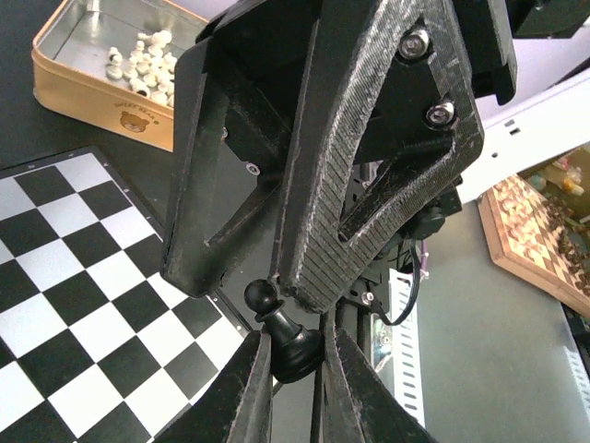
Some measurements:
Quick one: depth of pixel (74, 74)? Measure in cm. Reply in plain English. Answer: Looking through the camera, pixel (74, 74) is about 31 cm away.
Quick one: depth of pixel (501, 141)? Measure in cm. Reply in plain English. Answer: Looking through the camera, pixel (501, 141) is about 34 cm away.
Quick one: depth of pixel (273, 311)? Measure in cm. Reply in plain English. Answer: Looking through the camera, pixel (273, 311) is about 9 cm away.
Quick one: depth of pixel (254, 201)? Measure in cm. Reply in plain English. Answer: Looking through the camera, pixel (254, 201) is about 13 cm away.
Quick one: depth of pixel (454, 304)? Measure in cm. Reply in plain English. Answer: Looking through the camera, pixel (454, 304) is about 51 cm away.
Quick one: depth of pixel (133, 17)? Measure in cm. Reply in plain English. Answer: Looking through the camera, pixel (133, 17) is about 44 cm away.
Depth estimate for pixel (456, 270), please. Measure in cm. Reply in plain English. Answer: Pixel (456, 270) has a depth from the camera of 55 cm.
